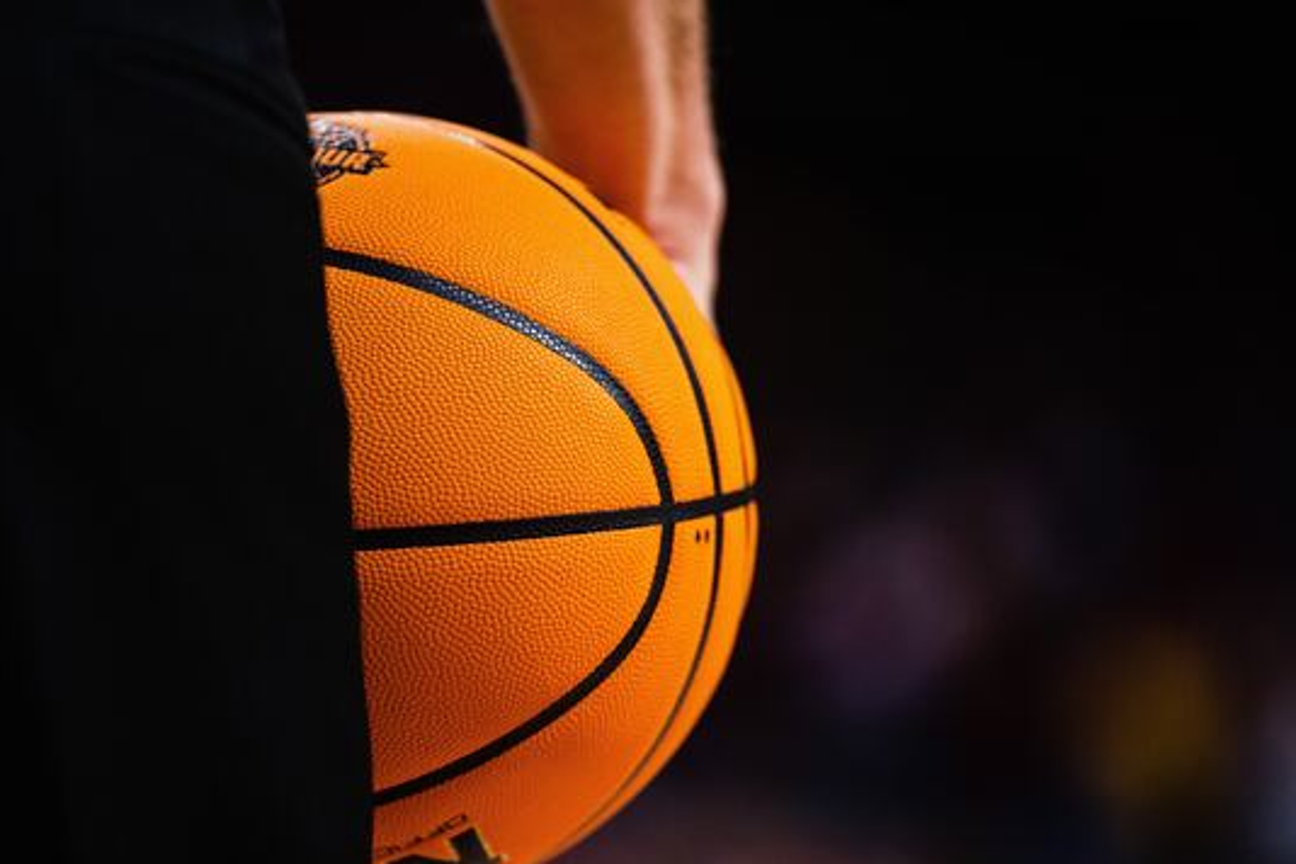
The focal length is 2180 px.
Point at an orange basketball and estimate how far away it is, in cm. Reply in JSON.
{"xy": [523, 493], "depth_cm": 63.8}
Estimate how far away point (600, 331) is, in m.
0.66
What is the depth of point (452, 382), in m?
0.63
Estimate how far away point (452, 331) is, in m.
0.64
